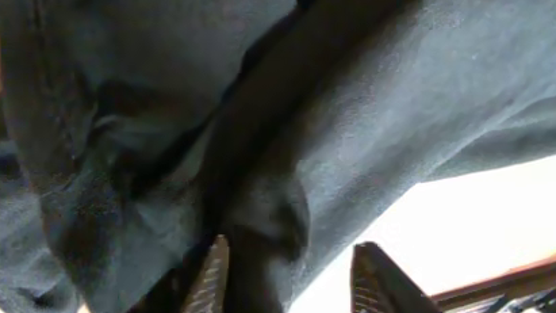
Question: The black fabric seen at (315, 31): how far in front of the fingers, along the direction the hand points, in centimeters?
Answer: Roughly 5.8 centimeters ahead of the tips.

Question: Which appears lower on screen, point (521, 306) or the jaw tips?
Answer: In the camera image, point (521, 306) appears lower than the jaw tips.

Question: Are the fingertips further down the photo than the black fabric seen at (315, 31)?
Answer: Yes.

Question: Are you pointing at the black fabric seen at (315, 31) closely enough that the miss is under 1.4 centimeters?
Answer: no

